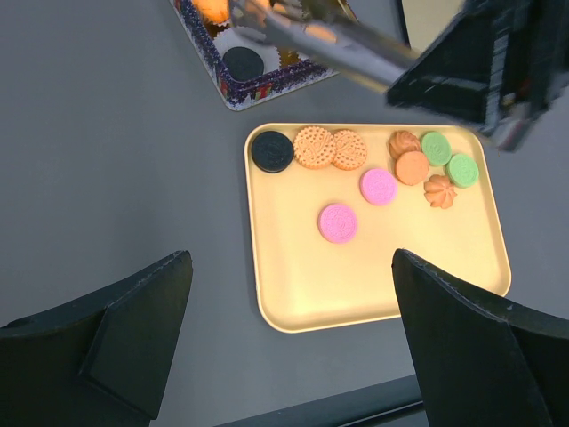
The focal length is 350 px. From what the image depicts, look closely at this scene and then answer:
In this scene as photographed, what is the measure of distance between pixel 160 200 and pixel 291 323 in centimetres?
18.0

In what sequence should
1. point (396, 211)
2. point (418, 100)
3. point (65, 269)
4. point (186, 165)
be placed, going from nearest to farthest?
point (418, 100), point (65, 269), point (186, 165), point (396, 211)

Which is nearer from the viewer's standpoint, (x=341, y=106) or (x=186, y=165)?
(x=186, y=165)

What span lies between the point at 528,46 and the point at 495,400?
173 mm

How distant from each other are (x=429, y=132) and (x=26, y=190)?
446 mm

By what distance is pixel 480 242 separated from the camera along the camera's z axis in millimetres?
425

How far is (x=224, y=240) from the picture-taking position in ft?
1.16

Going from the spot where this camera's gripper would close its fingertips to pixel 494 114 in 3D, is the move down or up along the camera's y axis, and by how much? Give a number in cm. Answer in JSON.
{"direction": "up", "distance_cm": 7.6}

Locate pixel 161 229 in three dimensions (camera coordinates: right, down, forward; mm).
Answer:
(-126, 15, 342)

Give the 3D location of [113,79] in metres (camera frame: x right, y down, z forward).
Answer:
(-0.185, -0.141, 0.362)

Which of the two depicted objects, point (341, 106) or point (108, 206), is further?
point (341, 106)

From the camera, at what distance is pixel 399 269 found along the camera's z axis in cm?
13.8

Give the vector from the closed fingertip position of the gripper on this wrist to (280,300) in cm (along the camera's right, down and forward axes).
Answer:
(-1.0, 6.8, 20.3)

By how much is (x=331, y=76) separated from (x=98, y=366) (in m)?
0.41

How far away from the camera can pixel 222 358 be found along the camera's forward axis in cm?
33.0

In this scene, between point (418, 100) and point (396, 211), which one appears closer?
point (418, 100)

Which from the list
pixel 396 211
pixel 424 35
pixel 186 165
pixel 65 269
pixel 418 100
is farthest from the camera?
pixel 424 35

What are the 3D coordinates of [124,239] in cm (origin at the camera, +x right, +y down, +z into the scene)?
(-15.7, 2.5, 33.1)

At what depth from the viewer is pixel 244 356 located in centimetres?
33.5

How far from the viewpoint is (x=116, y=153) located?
13.65 inches

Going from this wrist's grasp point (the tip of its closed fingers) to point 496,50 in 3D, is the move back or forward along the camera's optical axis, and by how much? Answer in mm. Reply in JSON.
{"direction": "forward", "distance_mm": 24}

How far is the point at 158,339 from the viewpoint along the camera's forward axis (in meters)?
0.11

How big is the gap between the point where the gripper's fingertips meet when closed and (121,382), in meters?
0.08

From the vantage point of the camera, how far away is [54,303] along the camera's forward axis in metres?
0.31

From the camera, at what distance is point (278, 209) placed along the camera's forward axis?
373 millimetres

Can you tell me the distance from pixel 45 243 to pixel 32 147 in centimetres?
9.5

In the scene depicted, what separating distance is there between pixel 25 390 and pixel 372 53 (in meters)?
0.26
